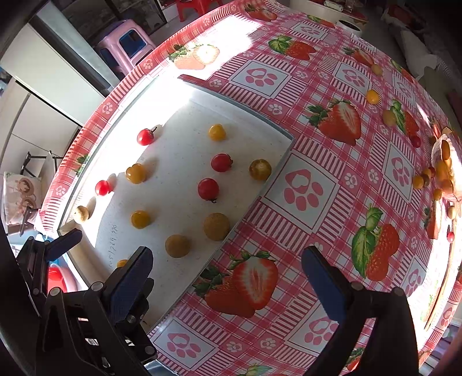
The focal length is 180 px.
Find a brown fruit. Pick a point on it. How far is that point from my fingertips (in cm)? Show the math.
Where the fingertips would meet: pixel (228, 246), depth ~ 12.9 cm
Brown fruit: pixel (217, 226), depth ~ 16.2 cm
Forward = object depth - fingertip depth = 16.2 - 12.9 = 3.3 cm
Right of the fingertips ~ -1.0 cm
Down from the fingertips ~ -1.0 cm
Straight-line distance = sqrt(forward**2 + right**2 + down**2) = sqrt(3.3**2 + (-1.0)**2 + (-1.0)**2) = 3.6 cm
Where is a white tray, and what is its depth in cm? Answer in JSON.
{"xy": [177, 159], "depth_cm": 20.0}
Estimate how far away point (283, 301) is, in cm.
16.1
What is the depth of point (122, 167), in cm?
20.8
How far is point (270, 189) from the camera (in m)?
0.18
